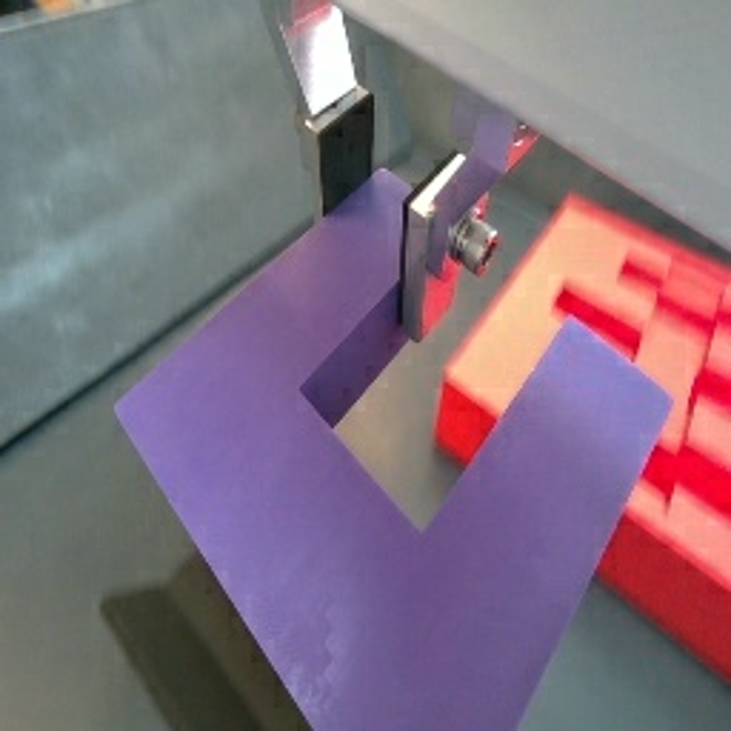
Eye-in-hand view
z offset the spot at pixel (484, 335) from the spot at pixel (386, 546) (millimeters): 212
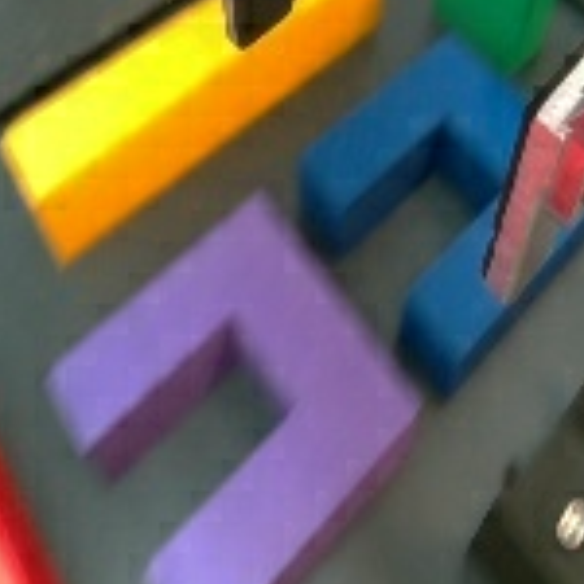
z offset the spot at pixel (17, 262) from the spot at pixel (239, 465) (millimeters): 44
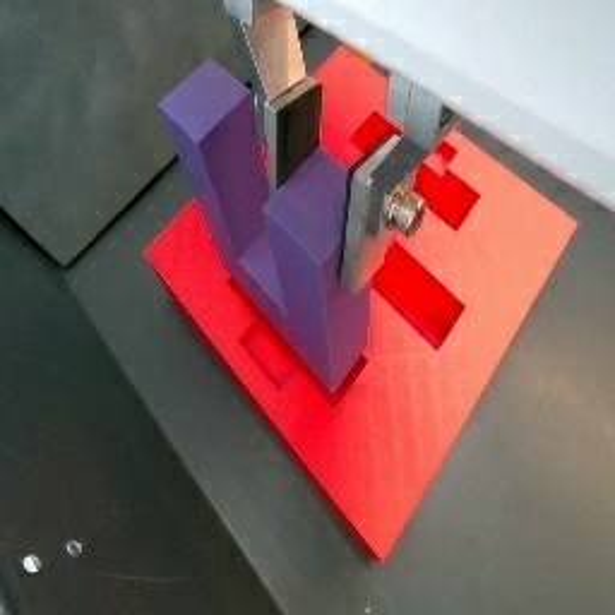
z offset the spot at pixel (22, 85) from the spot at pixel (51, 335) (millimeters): 44
